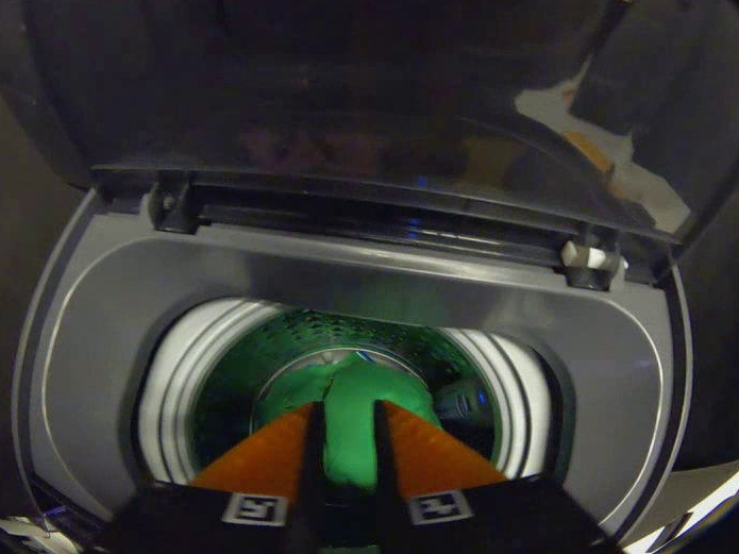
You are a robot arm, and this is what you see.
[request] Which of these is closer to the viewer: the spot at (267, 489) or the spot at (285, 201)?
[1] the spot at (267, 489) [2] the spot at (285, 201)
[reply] 1
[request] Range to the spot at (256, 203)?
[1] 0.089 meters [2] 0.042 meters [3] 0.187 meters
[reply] 3
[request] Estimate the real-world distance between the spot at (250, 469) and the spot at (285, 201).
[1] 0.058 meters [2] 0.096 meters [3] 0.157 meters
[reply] 3
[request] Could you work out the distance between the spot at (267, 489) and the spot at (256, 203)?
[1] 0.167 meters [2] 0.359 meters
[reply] 1
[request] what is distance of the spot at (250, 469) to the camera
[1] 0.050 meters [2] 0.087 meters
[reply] 2
